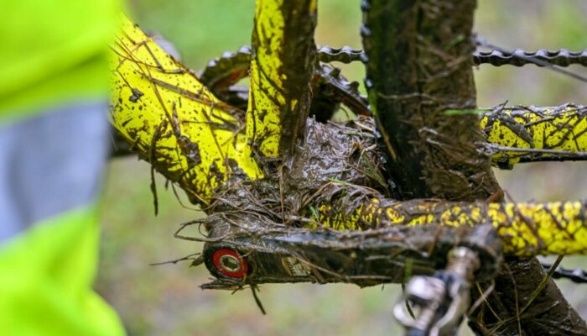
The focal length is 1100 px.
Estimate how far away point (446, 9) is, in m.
0.685
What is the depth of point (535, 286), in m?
0.811
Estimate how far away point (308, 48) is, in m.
0.760
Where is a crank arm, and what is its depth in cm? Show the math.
Pixel: (343, 254)
Edge pixels: (205, 259), (499, 247)
Size in the image = sqrt((499 - 205)**2 + (259 - 247)**2) = 294 px
True size ~ 19.5 cm
Depth = focal length * true size / size in the image = 1100 * 19.5 / 294 = 73.0 cm
